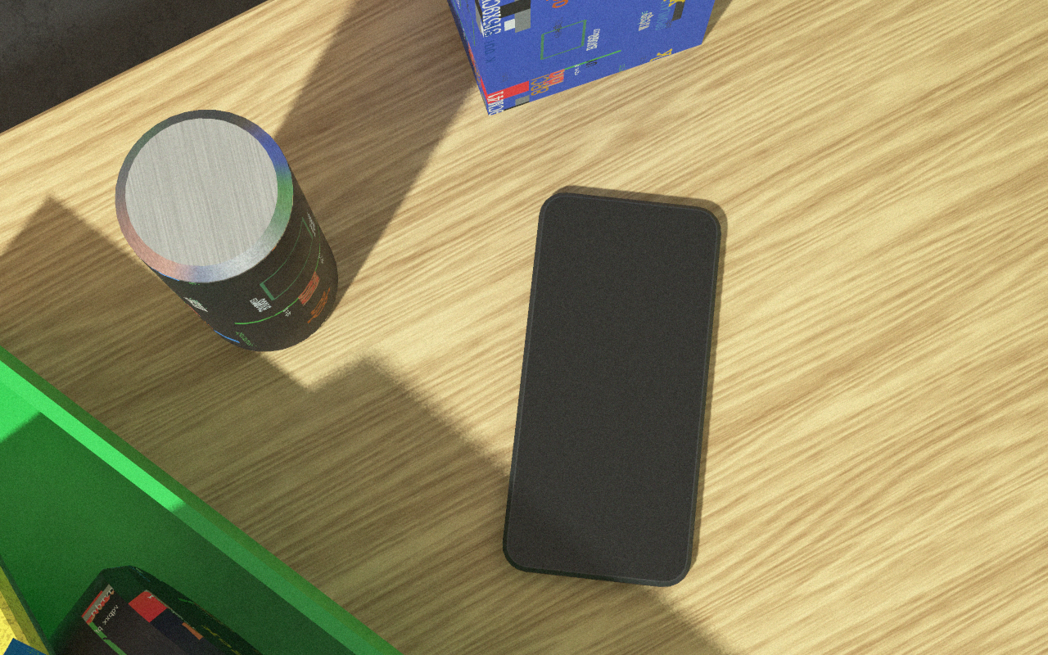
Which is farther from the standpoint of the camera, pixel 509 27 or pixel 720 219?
pixel 720 219

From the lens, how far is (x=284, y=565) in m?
0.600

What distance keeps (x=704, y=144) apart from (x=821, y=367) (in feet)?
0.312

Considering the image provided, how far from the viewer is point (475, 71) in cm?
63.2

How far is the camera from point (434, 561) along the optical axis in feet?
2.006

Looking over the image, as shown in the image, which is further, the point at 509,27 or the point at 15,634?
the point at 509,27

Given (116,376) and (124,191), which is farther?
(116,376)

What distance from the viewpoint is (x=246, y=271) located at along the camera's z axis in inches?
19.62

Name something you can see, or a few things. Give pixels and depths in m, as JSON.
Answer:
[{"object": "can", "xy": [228, 228], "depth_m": 0.496}]

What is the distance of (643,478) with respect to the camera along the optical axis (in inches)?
23.96

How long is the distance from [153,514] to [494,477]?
0.408 ft

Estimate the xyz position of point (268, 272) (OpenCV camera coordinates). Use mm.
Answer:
(-78, -17, 513)

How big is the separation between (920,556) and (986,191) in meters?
0.140

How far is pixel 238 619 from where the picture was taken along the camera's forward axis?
60.5 cm

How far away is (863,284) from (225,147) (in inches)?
10.00

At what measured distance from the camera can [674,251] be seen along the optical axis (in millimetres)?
624

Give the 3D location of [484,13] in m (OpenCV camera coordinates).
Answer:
(-0.013, -0.099, 0.534)

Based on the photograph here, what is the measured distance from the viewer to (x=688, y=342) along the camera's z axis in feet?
2.026
